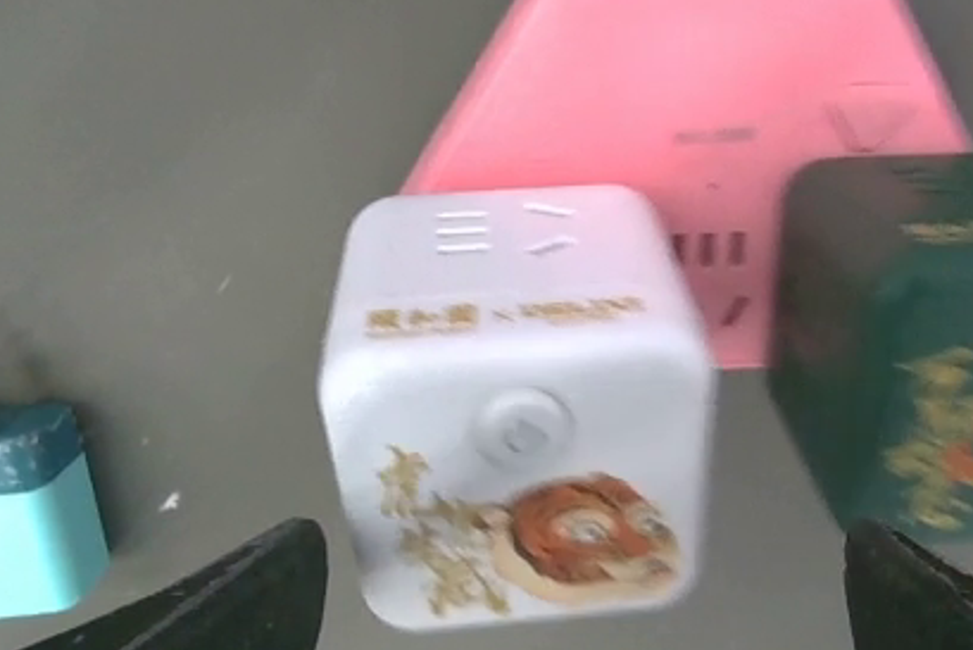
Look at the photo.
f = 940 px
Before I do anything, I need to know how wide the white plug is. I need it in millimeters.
56 mm

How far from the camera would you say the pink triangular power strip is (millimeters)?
169 mm

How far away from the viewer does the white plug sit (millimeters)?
131 mm

